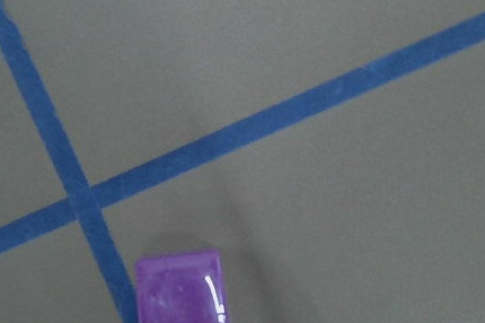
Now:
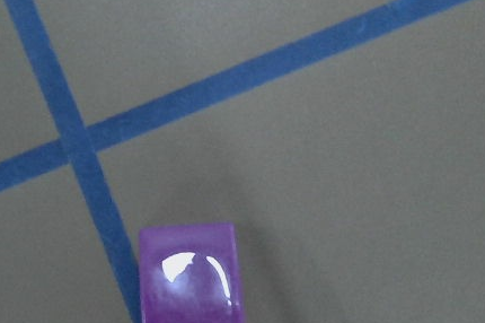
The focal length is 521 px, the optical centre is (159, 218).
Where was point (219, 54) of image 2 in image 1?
[209, 117]
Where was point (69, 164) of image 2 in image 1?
[76, 221]
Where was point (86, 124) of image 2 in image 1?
[91, 184]
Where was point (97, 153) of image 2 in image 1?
[102, 209]
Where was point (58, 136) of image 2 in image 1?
[65, 195]
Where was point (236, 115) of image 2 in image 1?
[226, 173]
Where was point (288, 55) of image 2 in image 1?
[272, 117]
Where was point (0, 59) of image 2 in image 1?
[12, 127]
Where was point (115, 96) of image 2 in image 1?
[116, 158]
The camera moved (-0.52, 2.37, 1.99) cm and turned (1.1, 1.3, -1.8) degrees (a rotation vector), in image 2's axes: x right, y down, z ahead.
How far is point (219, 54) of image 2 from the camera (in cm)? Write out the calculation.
Match in image 1: (209, 117)
Lens distortion: small
Without the rotation = (209, 117) rotated by (-1.1, -1.3, 1.8) degrees = (200, 129)
Disparity in y = 129 - 54 = 75 px
Pixels from centre = 129 - 218 = -89 px
Depth = (focal length * move down - pixels from centre * move ahead) / disparity = (521 * 2.37 - (-89) * 1.99) / 75 = (1234.77 - (-177.11)) / 75 = 1411.88 / 75 = 18.8 cm
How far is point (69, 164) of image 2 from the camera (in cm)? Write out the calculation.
Match in image 1: (76, 221)
Lens distortion: small
Without the rotation = (76, 221) rotated by (-1.1, -1.3, 1.8) degrees = (64, 228)
Disparity in y = 228 - 164 = 64 px
Pixels from centre = 228 - 218 = 10 px
Depth = (focal length * move down - pixels from centre * move ahead) / disparity = (521 * 2.37 - 10 * 1.99) / 64 = (1234.77 - 19.9) / 64 = 1214.87 / 64 = 19.0 cm
